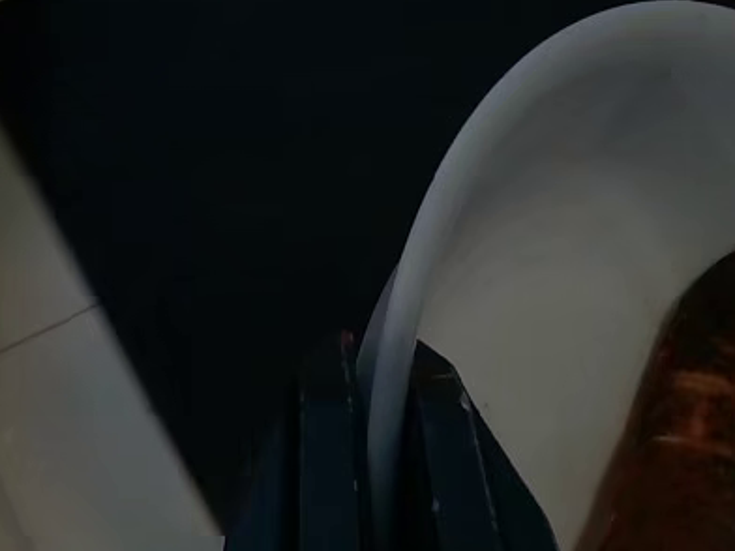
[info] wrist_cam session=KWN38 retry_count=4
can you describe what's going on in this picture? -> it's a dim close-up of dark gripper jaws at the rim of a pale, smooth bowl with a shiny reddish-brown object in it. behind it is a big, very dark area, and a pale surface with a thin dark line shows at the left.
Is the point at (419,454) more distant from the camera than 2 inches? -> Yes.
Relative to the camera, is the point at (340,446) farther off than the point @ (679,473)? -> No.
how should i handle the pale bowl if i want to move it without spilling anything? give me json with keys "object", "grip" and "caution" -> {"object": "pale bowl", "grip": "pinch the rim firmly between the jaws", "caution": "keep it level and move slowly so the contents don't roll or tip out"}
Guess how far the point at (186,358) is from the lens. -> Approximately 32.7 inches.
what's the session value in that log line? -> KWN38
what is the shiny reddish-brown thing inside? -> the pale bowl
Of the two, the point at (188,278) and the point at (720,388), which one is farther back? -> The point at (188,278).
